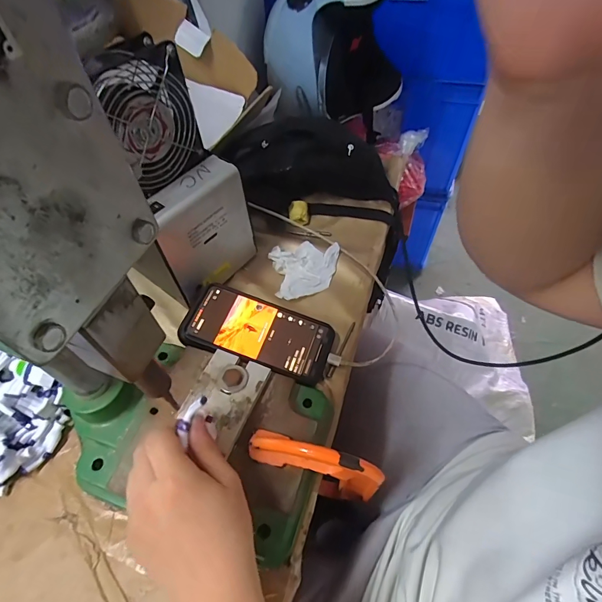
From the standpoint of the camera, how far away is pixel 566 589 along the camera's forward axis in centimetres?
20.6

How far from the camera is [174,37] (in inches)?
24.30

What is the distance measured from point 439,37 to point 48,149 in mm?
1140

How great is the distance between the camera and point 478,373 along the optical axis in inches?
43.21

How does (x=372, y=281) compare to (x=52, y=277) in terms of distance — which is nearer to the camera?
(x=52, y=277)

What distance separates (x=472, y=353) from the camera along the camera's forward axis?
3.403 ft

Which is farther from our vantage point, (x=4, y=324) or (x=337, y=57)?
(x=337, y=57)

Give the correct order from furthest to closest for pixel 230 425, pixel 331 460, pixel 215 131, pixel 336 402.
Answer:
pixel 215 131 → pixel 336 402 → pixel 230 425 → pixel 331 460

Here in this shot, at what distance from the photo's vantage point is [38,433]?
384 millimetres

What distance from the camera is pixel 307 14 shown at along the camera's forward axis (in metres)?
0.63

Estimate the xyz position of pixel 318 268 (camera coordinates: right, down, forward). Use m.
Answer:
(0.023, -0.044, 0.506)

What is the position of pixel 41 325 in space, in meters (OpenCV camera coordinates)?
(-0.091, 0.009, 0.132)

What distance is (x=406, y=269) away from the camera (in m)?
1.43

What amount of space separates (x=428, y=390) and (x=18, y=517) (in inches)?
19.16

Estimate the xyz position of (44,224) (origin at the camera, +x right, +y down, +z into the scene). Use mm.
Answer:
(-82, -25, 121)

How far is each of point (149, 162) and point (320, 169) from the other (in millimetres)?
254

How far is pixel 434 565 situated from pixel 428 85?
0.99 metres

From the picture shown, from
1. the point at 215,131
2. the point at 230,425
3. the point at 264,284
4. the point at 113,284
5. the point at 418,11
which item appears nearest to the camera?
the point at 113,284

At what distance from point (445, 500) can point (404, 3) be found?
38.63 inches

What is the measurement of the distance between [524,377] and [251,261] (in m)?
1.04

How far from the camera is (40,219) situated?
119 mm

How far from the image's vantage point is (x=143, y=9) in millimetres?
600

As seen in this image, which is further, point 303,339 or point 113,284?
point 303,339
